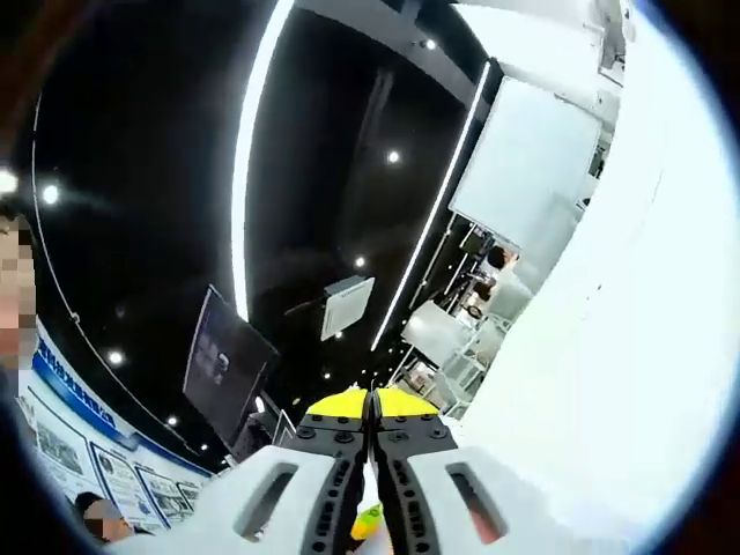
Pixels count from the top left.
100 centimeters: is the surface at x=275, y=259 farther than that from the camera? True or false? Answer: True.
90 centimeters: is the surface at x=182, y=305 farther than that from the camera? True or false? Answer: True.
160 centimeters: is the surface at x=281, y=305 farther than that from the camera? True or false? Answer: True.
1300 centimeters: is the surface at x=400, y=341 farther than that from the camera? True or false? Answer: False.
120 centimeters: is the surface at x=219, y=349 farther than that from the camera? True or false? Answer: False.
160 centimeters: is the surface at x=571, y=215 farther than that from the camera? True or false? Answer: False.
